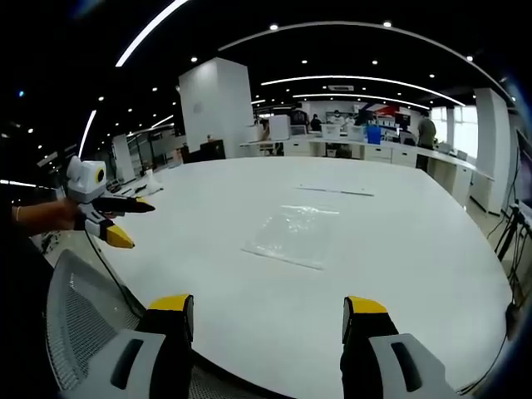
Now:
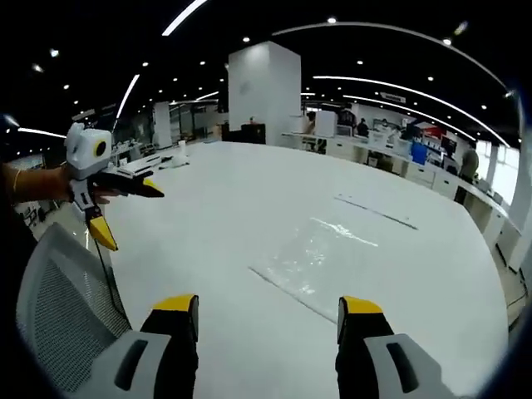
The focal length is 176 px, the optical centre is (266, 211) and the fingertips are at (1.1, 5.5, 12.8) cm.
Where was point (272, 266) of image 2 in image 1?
[260, 244]
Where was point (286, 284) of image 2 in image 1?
[276, 254]
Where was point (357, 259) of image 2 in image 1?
[326, 230]
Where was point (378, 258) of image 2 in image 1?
[345, 226]
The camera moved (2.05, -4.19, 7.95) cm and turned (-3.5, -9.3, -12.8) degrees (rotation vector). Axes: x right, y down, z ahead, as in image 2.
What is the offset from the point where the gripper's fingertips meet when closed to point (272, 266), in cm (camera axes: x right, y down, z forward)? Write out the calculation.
Same point in image 1: (260, 244)
Lens distortion: small
Corrected for the turn = (260, 244) rotated by (3.5, 9.3, 12.8) degrees = (282, 234)
Shift in y = 234 - 266 = -32 px
Pixels from centre = 234 - 211 = 23 px
Depth = (focal length · move down - pixels from centre · move ahead) / shift = (176 · (-4.19) - 23 · 7.95) / (-32) = (-737.44 - 182.85) / (-32) = -920.29 / (-32) = 28.8 cm
Right of the camera ≈ 0.9 cm
Down from the camera ≈ 9.3 cm
From the fingertips = (right, down, depth) - fingertips = (0.9, 9.3, 28.8) - (1.1, 5.5, 12.8) = (-0.2, 3.8, 16.0) cm
Between the fingers? no
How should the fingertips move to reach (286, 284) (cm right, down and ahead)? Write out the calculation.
Same point in image 1: (276, 254)
Lens distortion: too large to triangulate
Estimated depth ≈ 24.9 cm
Right of the camera ≈ 2.9 cm
Down from the camera ≈ 11.0 cm
From the fingertips = (right, down, depth) - fingertips = (2.9, 11.0, 24.9) - (1.1, 5.5, 12.8) = (1.8, 5.5, 12.1) cm
Between the fingers? no
